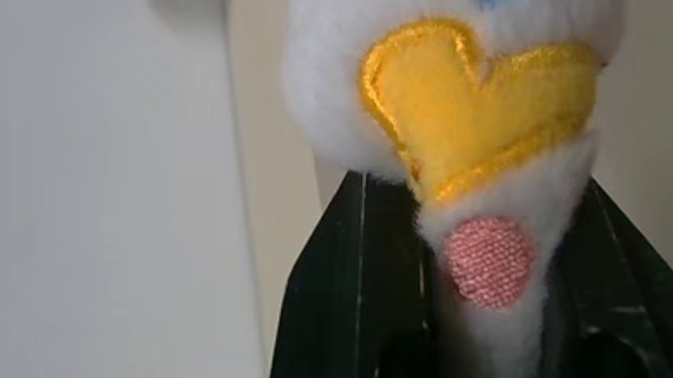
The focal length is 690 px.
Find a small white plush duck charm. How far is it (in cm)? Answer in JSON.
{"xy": [457, 21], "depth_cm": 6.8}
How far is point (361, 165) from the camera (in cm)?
7.4
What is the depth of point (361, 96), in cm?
7.0
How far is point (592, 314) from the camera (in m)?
0.06
